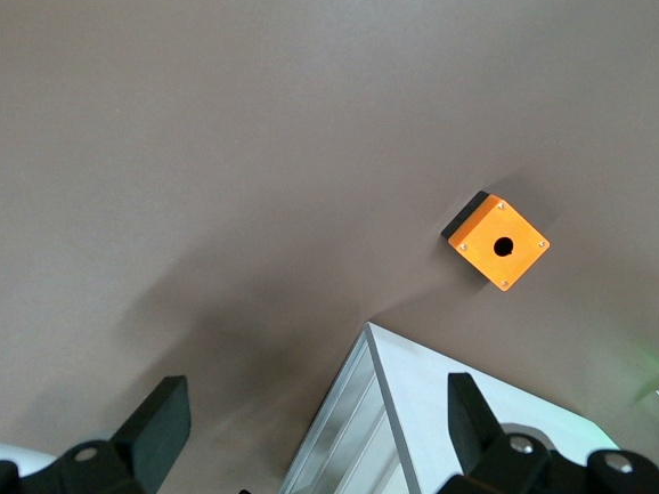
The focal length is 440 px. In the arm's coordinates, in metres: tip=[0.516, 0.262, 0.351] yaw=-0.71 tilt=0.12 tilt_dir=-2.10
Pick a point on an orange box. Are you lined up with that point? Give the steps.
Orange box: at (489, 234)
Where the gripper would land: (327, 202)
Offset right in the image: about 0.170 m
Offset up in the image: about -0.026 m
Image right, in the arm's axes = (cos(yaw), sin(yaw)) = (cos(-0.71), sin(-0.71)) = (0.758, -0.652)
Image up, in the arm's axes = (-sin(yaw), cos(yaw)) = (0.652, 0.758)
Move = offset right * image right + offset up * image up = 0.170 * (0.758, -0.652) + (-0.026) * (0.652, 0.758) = (0.112, -0.131) m
New position = tip + move = (0.516, 0.262) + (0.112, -0.131) = (0.628, 0.131) m
Distance to move = sqrt(0.112^2 + (-0.131)^2) = 0.172 m
Lined up (within 0.02 m)? 0.172 >= 0.02, so no
